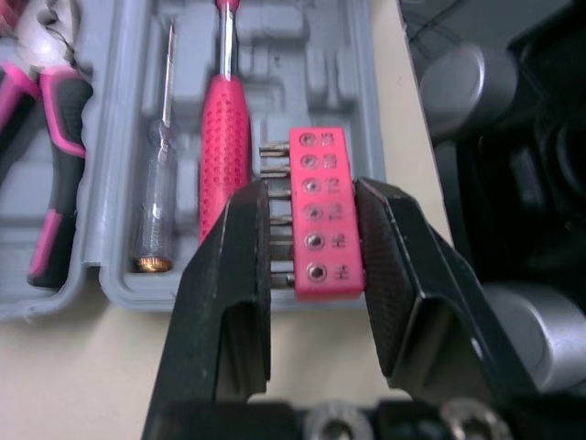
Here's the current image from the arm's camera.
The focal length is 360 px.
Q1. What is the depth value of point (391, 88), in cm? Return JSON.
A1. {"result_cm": 20.8}

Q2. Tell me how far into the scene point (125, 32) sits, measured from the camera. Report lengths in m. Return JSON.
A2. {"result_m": 0.175}

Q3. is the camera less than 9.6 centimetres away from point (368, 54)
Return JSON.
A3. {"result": false}

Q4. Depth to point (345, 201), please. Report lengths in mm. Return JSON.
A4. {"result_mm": 89}

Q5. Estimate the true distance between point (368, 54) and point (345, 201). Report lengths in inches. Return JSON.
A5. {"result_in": 5.6}

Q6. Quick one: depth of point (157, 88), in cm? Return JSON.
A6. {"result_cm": 18.2}

